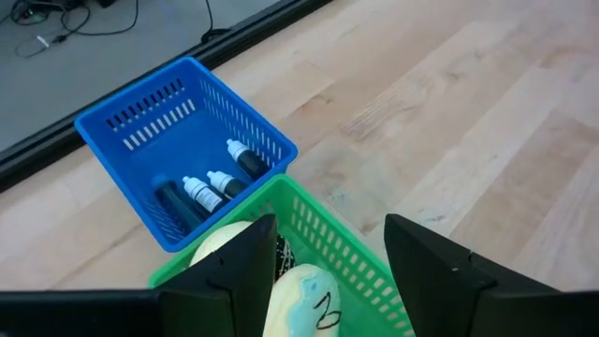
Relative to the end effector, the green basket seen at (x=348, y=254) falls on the right.
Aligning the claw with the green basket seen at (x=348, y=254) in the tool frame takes 20mm right and 64mm down.
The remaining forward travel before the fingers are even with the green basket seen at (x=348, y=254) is 73mm.
